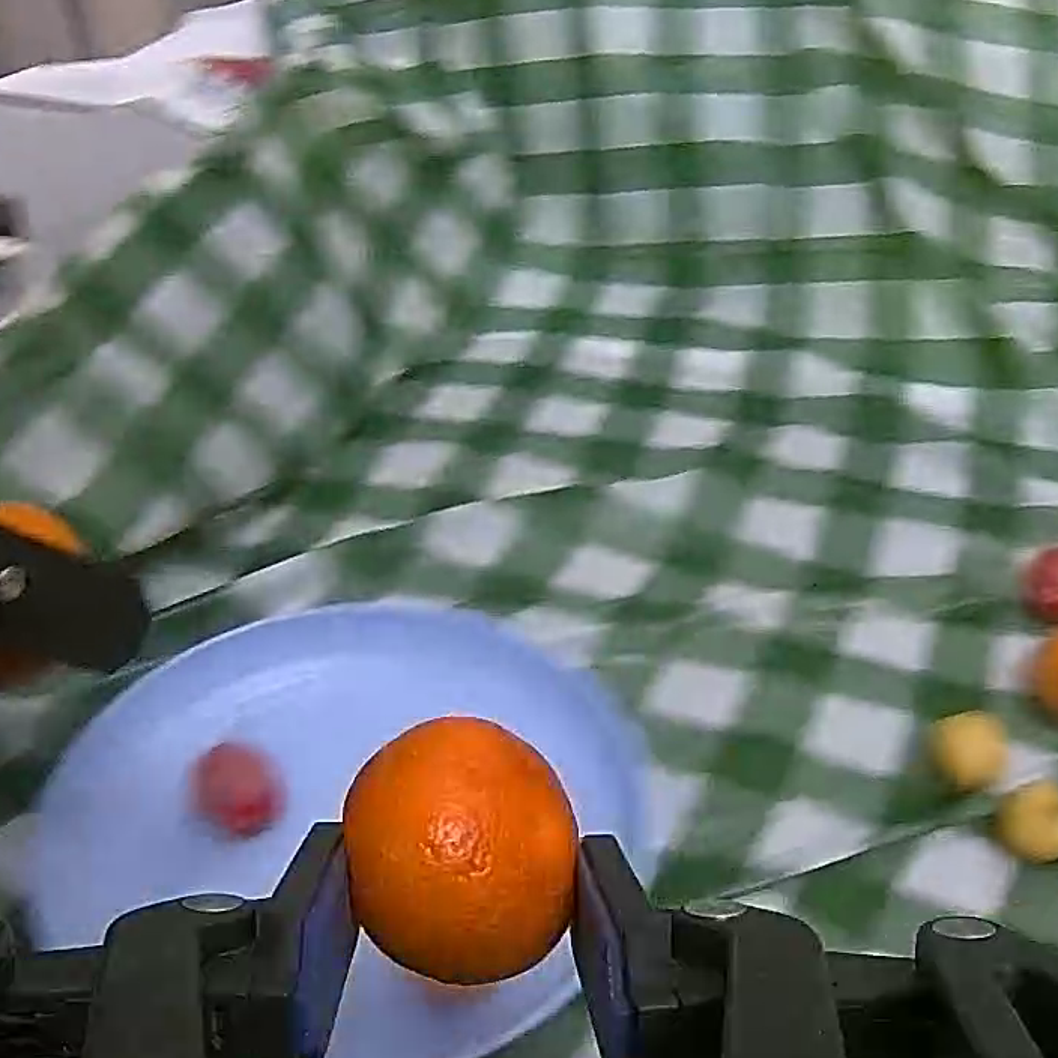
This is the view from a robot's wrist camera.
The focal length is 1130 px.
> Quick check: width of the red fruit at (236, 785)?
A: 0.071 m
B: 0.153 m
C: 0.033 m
C
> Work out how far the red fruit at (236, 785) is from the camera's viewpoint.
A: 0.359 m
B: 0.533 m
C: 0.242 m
A
